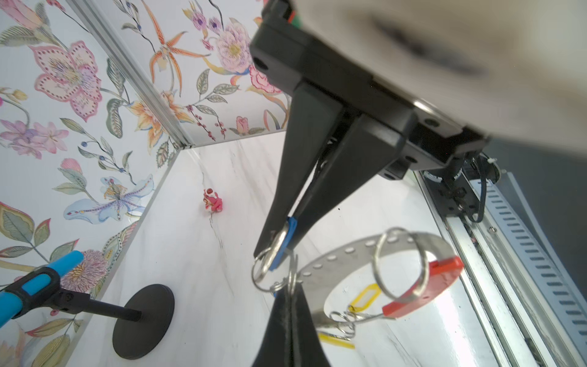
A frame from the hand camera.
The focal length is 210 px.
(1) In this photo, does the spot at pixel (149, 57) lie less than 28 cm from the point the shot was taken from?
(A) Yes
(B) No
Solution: B
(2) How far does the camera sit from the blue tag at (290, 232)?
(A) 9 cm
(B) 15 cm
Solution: A
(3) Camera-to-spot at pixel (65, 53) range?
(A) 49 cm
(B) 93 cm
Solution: A
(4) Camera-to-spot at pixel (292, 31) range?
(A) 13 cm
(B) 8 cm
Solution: B
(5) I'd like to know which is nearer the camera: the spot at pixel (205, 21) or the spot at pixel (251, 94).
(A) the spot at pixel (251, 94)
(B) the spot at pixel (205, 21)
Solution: B
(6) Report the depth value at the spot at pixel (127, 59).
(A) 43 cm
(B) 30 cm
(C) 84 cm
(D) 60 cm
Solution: D
